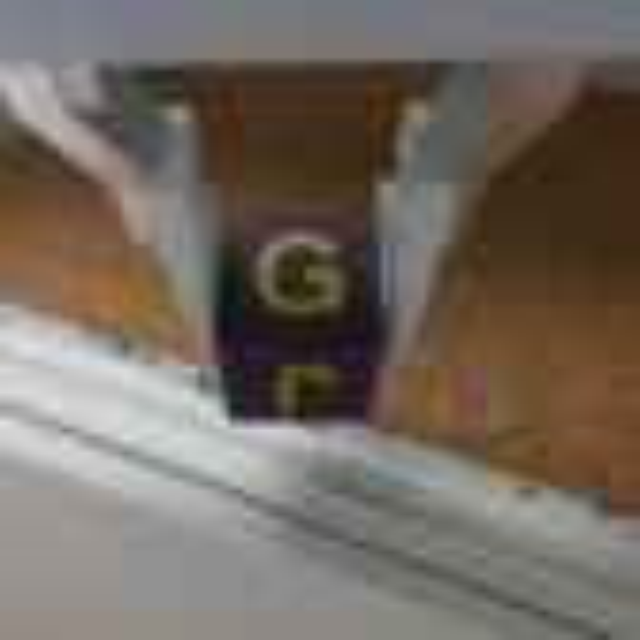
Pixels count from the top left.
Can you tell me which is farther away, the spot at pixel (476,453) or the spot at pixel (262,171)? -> The spot at pixel (262,171) lies farther out.
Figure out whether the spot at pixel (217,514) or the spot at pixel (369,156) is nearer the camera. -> The spot at pixel (217,514), I think.
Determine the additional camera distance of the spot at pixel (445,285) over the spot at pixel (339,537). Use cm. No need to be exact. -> 7 cm, approximately.
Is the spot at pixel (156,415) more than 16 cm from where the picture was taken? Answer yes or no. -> Yes.
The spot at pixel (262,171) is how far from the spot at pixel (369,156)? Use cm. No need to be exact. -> Somewhere around 5 cm.
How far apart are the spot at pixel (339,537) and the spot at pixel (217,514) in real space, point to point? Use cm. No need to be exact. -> It's about 3 cm.
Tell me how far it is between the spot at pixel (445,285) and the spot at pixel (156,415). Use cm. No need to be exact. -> 11 cm
